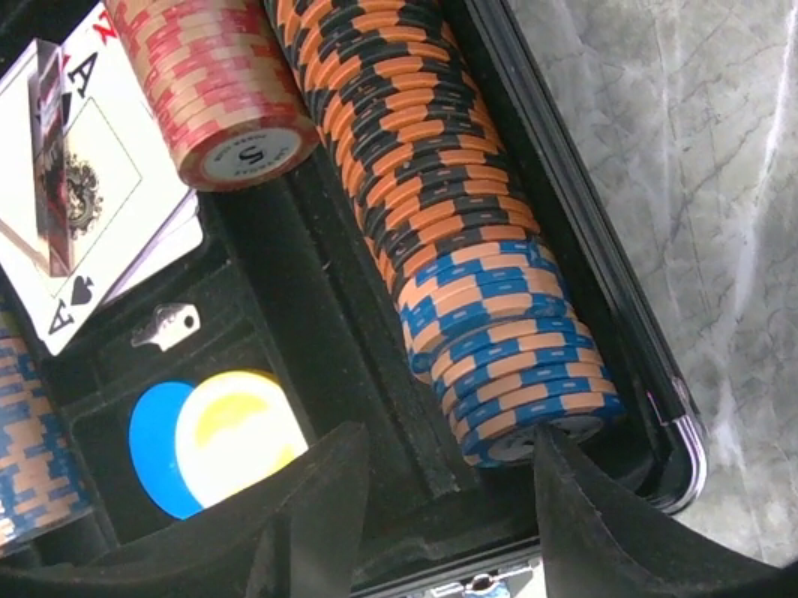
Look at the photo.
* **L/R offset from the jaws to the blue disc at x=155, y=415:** 0.104 metres to the left
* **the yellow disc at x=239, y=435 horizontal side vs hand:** left
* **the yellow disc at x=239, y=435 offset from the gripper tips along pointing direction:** 0.028 metres
